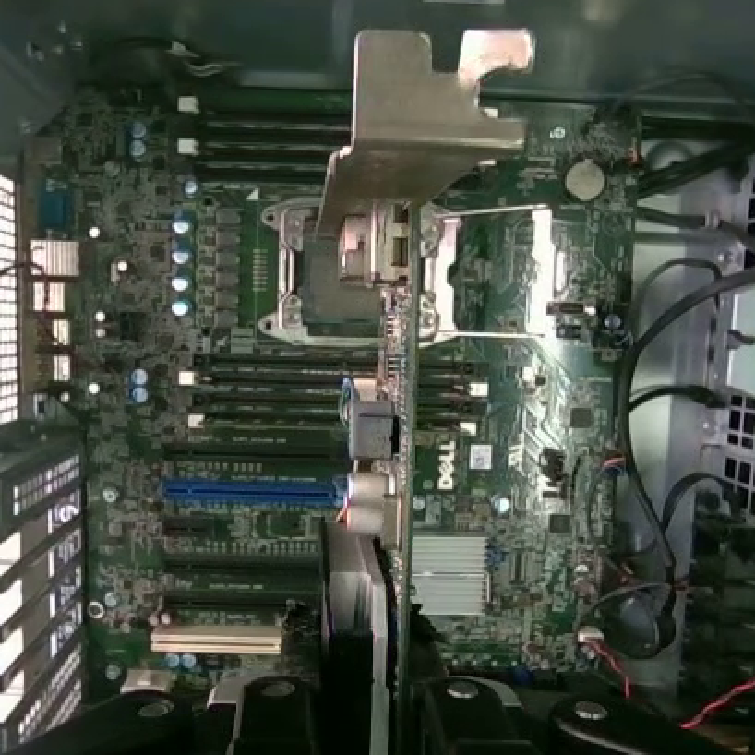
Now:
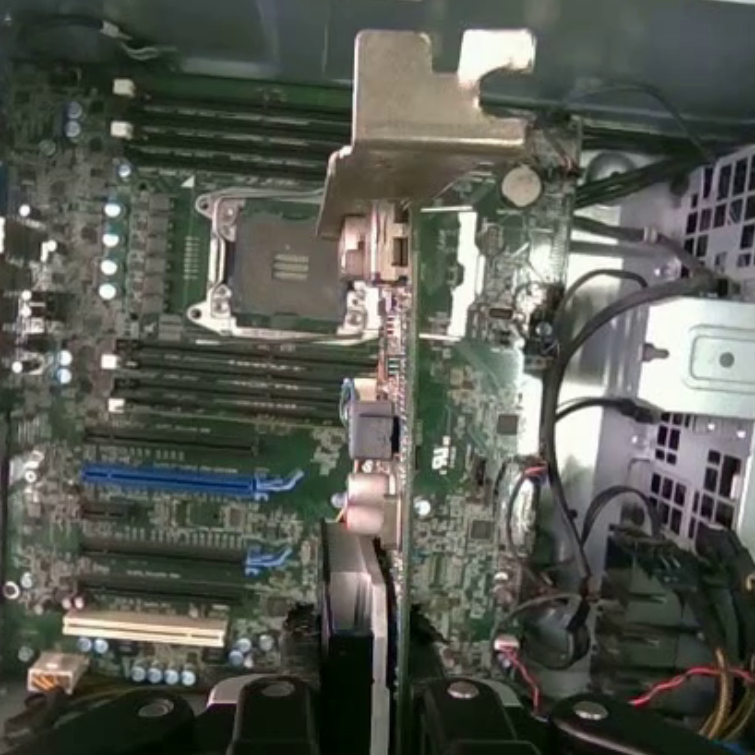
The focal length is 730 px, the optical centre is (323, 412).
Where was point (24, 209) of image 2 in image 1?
[94, 231]
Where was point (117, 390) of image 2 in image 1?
[195, 406]
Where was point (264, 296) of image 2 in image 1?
[334, 304]
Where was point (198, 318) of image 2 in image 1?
[269, 329]
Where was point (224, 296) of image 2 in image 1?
[295, 306]
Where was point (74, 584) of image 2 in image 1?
[159, 600]
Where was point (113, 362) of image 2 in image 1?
[190, 378]
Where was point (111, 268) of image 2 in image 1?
[182, 285]
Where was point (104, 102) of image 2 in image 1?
[166, 120]
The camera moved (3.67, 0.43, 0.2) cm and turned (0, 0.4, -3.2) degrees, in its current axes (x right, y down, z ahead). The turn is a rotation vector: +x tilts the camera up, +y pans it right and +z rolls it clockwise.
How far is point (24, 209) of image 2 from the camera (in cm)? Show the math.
Same point in image 1: (94, 231)
Lens distortion: small
Without the rotation = (94, 231) rotated by (0, -0.4, 3.2) degrees = (99, 218)
Disparity in x = 99 - 24 = 75 px
Pixels from centre = 99 - 323 = -224 px
Depth = (focal length * move right - pixels from centre * move ahead) / disparity = (730 * 3.67 - (-224) * 0.2) / 75 = (2679.1 - (-44.8)) / 75 = 2723.9 / 75 = 36.3 cm
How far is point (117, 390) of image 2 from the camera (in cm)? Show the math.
Same point in image 1: (195, 406)
Lens distortion: small
Without the rotation = (195, 406) rotated by (0, -0.4, 3.2) degrees = (190, 399)
Disparity in x = 190 - 117 = 73 px
Pixels from centre = 190 - 323 = -133 px
Depth = (focal length * move right - pixels from centre * move ahead) / disparity = (730 * 3.67 - (-133) * 0.2) / 73 = (2679.1 - (-26.6)) / 73 = 2705.7 / 73 = 37.1 cm
